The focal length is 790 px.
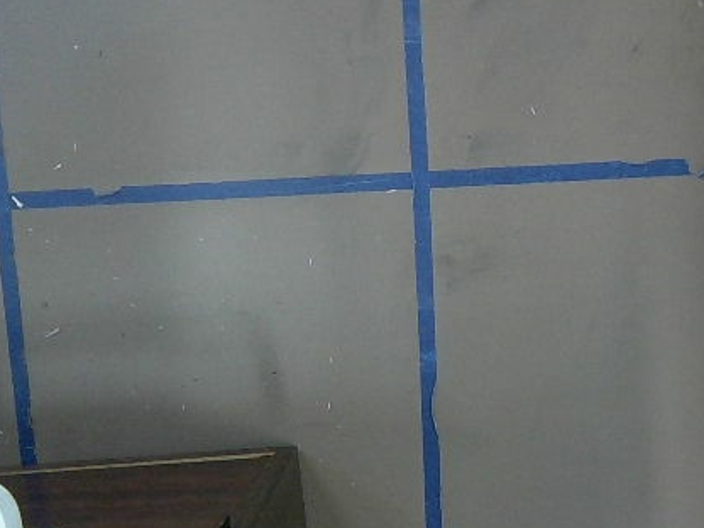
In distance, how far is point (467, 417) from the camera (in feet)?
1.520

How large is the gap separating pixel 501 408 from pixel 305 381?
119mm

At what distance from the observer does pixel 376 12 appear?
1.476ft

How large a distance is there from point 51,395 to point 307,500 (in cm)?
16.6

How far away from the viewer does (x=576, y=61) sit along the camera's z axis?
442 millimetres

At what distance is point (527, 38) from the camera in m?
0.444

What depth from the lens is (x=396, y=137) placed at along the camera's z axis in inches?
17.89

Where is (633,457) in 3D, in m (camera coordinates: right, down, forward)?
(0.169, 0.116, 0.456)

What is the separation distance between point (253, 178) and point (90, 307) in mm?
124

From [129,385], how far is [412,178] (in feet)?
0.685

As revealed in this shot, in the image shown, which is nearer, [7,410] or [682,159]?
[682,159]

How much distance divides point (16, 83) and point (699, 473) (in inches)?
18.16

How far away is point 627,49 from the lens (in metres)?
0.439

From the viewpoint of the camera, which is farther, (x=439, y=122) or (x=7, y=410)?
(x=7, y=410)

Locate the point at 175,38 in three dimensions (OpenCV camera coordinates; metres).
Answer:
(-0.099, -0.127, 0.461)

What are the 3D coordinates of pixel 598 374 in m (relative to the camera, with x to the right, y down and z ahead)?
(0.146, 0.066, 0.454)

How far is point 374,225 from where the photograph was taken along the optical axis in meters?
0.459

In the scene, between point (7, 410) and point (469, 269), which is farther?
point (7, 410)

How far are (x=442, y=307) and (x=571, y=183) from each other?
0.103 m

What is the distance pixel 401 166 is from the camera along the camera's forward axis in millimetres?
455

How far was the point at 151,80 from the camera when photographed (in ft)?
1.523
